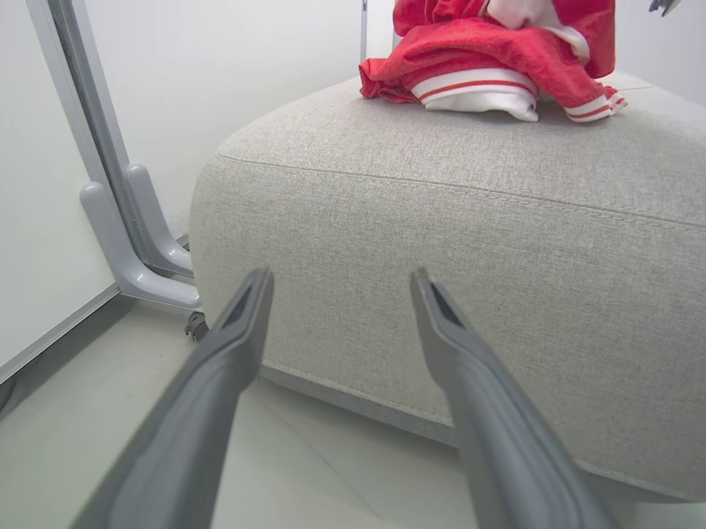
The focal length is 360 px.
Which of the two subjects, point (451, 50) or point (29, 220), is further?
point (29, 220)

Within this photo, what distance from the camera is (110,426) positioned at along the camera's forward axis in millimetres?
454

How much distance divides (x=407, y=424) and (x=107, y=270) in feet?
1.630

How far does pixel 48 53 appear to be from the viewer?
0.406 meters

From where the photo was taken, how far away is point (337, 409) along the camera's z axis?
18.82 inches

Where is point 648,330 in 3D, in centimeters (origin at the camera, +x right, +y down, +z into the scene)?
(18.3, 4.1, 21.8)

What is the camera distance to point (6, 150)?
38.9 cm

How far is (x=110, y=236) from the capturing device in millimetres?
537

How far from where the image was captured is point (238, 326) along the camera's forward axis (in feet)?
0.268

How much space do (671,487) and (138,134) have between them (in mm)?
755

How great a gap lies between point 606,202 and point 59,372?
69.3cm

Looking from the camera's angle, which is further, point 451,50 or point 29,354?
point 29,354

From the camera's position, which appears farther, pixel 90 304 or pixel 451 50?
pixel 90 304

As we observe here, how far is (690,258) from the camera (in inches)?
8.02

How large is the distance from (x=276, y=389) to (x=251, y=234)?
280mm

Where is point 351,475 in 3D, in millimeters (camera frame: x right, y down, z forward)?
(-1, 240, 409)

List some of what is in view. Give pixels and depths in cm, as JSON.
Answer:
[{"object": "grey metal frame leg", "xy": [124, 242], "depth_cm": 56.4}, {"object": "clothing", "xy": [470, 51], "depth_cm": 26.6}]

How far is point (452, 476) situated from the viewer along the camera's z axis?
408 mm
